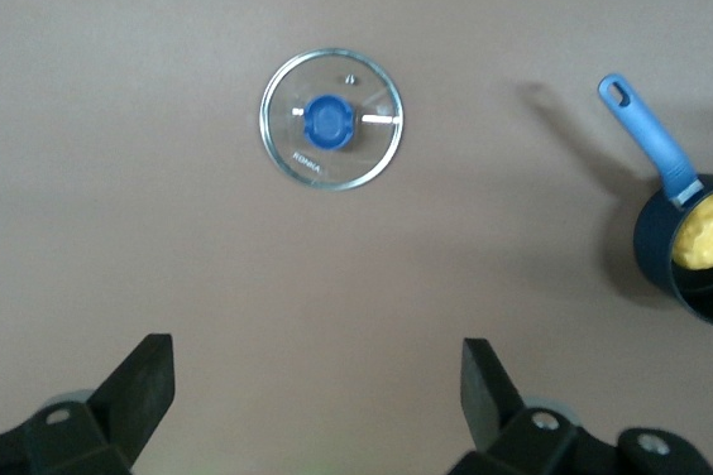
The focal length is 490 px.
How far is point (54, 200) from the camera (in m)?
0.625
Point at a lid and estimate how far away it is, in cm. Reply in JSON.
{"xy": [331, 120], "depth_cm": 54.6}
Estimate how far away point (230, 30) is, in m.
0.589
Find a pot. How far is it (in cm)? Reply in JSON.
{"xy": [655, 252], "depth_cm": 55.8}
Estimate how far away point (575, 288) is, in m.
0.625
